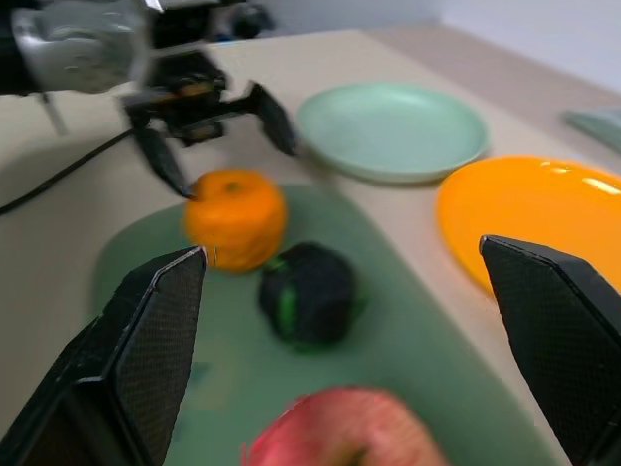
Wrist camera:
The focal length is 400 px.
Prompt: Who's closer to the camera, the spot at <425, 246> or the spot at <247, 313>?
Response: the spot at <247, 313>

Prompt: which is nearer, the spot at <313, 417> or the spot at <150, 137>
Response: the spot at <313, 417>

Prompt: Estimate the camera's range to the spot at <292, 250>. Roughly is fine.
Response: 22 centimetres

